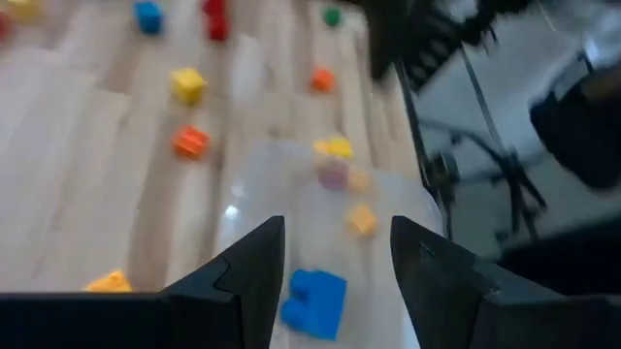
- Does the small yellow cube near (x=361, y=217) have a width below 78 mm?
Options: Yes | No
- Yes
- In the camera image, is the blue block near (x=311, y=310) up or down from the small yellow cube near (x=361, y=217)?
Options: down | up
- down
